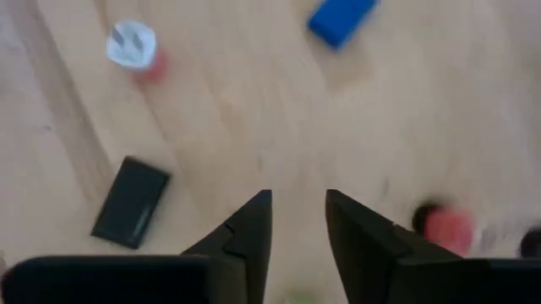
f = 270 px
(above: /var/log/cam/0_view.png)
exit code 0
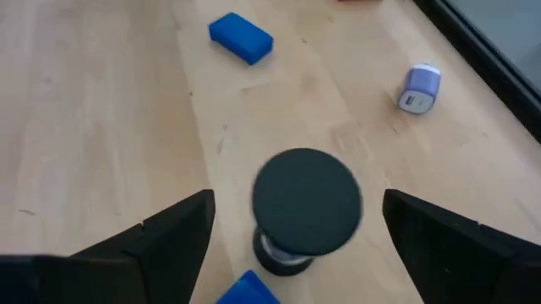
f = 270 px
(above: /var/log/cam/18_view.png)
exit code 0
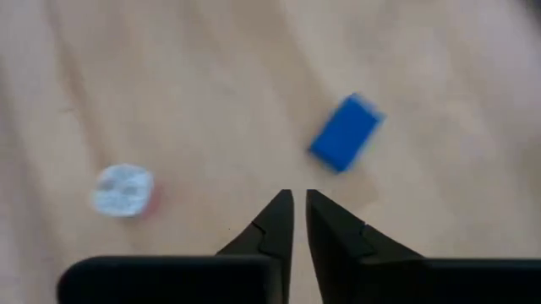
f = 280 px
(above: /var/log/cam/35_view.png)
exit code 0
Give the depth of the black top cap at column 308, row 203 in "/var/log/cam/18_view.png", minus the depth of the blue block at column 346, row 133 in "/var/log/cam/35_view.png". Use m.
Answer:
-0.124 m
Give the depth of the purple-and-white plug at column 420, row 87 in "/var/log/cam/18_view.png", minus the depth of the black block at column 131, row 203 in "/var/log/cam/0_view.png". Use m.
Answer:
0.043 m
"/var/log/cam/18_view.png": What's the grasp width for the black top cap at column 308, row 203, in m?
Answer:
approx. 0.042 m
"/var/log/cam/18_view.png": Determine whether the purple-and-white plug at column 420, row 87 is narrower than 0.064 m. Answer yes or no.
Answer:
yes
